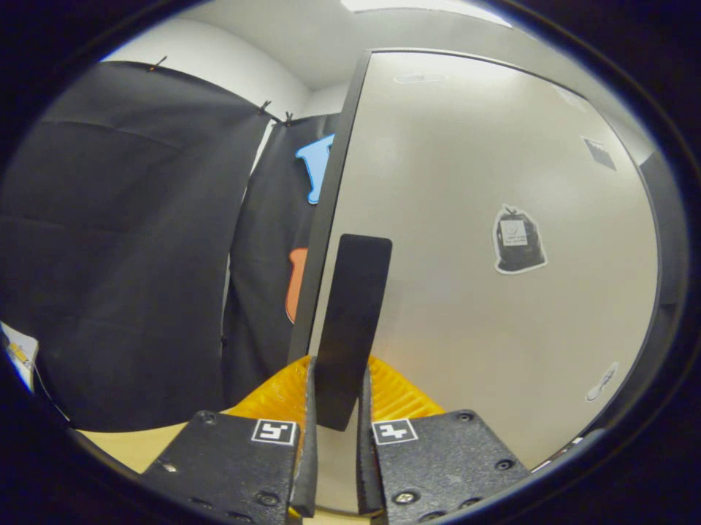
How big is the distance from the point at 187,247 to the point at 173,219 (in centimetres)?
12.0

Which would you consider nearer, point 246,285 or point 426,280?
point 426,280

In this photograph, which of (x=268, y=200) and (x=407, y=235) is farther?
(x=268, y=200)

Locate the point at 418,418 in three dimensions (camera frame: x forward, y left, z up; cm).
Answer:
(6.1, -2.5, -6.1)

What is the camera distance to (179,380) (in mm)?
558

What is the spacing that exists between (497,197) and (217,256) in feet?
2.812

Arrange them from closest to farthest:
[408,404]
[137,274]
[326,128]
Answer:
[408,404], [137,274], [326,128]

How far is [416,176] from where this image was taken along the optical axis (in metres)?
0.158

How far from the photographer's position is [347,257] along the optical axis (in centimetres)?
12.0

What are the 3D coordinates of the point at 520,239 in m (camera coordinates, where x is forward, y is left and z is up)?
(0.127, -0.114, 0.018)

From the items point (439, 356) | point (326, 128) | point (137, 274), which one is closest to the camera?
point (439, 356)

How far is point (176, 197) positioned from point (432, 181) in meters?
0.786

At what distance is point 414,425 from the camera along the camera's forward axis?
0.058m

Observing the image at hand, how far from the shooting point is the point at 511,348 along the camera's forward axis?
0.117 meters

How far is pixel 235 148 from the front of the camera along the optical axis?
704 millimetres

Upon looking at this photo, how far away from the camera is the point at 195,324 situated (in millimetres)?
670

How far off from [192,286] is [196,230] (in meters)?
0.219

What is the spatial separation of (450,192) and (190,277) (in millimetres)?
796

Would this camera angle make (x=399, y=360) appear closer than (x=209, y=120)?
Yes

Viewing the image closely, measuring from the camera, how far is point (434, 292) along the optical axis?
5.63 inches

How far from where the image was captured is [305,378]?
4.20 inches

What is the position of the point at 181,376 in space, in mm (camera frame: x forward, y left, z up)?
(572, 591, -459)

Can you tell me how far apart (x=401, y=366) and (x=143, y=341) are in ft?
2.774
